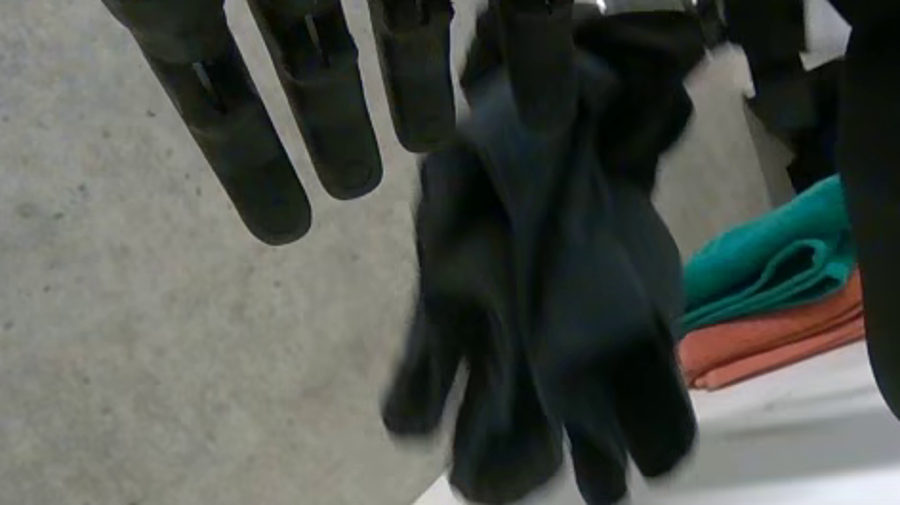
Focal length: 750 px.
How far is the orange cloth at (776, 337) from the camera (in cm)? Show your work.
Actual size ≈ 4.3 cm
Edges: (768, 315), (786, 364)
Size in pixels = √((786 - 768)² + (364 - 315)²) = 52 px
Depth = focal length · actual size / size in pixels = 750 · 4.3 / 52 = 62.0 cm
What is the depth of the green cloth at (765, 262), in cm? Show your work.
Actual size ≈ 7.9 cm
Edges: (746, 223), (787, 305)
Size in pixels = √((787 - 746)² + (305 - 223)²) = 92 px
Depth = focal length · actual size / size in pixels = 750 · 7.9 / 92 = 64.4 cm
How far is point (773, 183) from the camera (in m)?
1.704
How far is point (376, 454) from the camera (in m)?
0.767
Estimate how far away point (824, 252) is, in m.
0.566
